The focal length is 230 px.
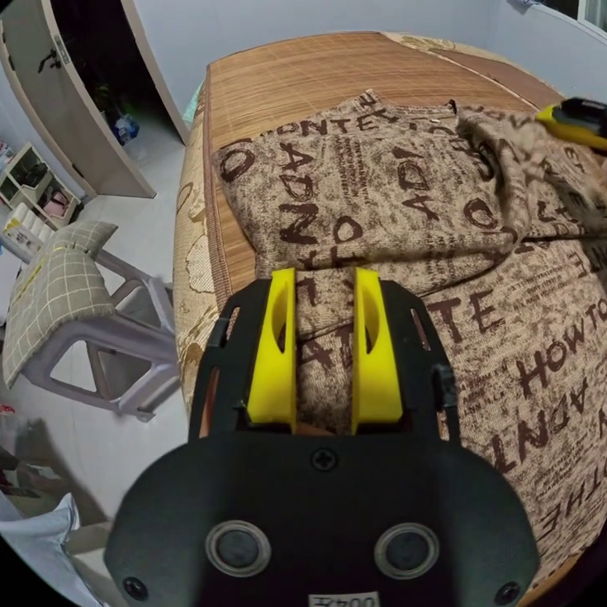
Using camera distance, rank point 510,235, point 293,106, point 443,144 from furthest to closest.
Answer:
point 293,106 → point 443,144 → point 510,235

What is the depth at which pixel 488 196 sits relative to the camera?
0.610 feet

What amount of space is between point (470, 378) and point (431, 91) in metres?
0.566

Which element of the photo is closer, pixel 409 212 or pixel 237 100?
pixel 409 212

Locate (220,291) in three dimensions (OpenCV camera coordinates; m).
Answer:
(-0.077, -0.011, 0.210)

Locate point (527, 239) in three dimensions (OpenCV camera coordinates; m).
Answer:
(0.252, -0.064, 0.178)

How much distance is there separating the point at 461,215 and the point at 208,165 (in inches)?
13.04

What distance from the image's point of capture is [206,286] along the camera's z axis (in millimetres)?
217

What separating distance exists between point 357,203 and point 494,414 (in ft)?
0.710

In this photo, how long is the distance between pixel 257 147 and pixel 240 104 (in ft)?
1.027

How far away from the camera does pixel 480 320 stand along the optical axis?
161mm

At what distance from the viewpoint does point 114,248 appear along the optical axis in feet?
3.796

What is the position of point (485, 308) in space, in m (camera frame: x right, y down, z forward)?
(0.157, 0.008, 0.164)

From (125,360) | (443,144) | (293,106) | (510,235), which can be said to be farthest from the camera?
(125,360)

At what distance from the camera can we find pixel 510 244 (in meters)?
0.167

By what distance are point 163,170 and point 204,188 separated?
1.639m

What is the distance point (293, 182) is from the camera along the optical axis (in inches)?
7.71

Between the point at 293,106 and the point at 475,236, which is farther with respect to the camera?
the point at 293,106

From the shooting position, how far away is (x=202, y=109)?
410 mm

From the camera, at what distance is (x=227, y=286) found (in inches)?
8.25

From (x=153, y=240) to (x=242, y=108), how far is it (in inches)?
40.54

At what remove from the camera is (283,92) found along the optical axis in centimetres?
36.5

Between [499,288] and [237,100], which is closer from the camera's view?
[499,288]
